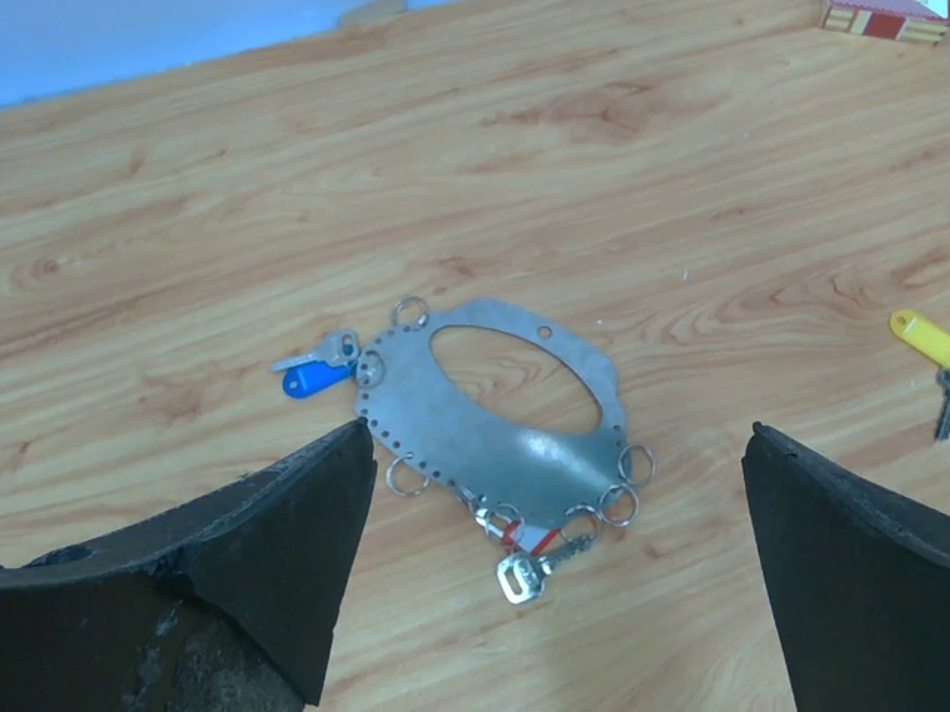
Quick one: is the yellow tag leftward of the tool tip?
Nope.
For alignment with the blue-tagged key at (310, 377), what lateral step should the arm take (centimeters)? Answer in a sentence.
With respect to the gripper tips, the lateral displacement of the blue-tagged key at (310, 377) is 15.1 centimetres left.
Tell me how much farther the gripper must advance to line up with the yellow tag. (in centimeters) Answer in a sentence.
The axial distance from the jaws to the yellow tag is 17.9 centimetres.
How deep is the blue-tagged key at (310, 377) relative to the fingertips, in the gripper's pointing direction (centimeters)? Answer in a sentence.
The blue-tagged key at (310, 377) lies ahead of the gripper tips, along the gripper axis, by 15.2 centimetres.
